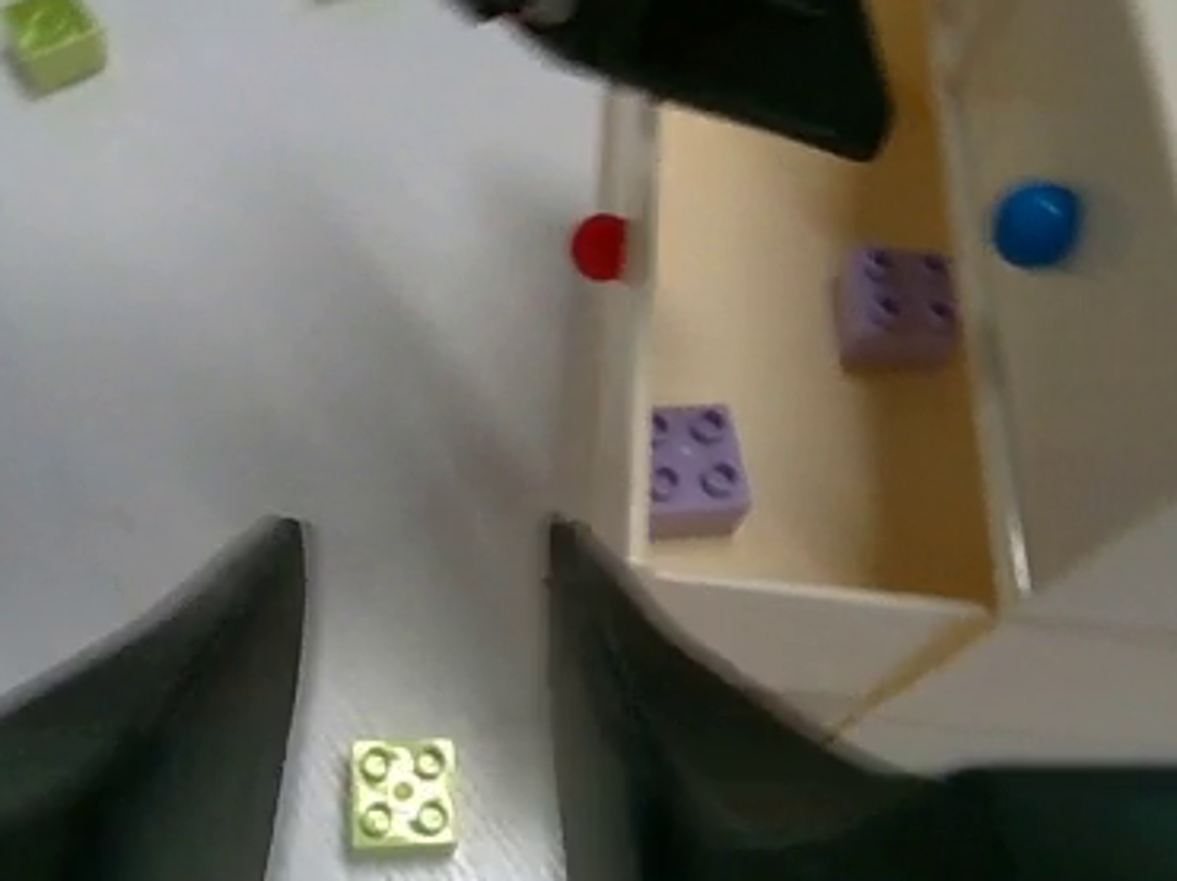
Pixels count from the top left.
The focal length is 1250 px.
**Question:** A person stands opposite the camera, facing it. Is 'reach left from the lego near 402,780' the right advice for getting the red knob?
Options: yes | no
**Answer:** yes

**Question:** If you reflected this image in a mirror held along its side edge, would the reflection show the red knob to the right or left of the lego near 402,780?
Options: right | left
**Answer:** left

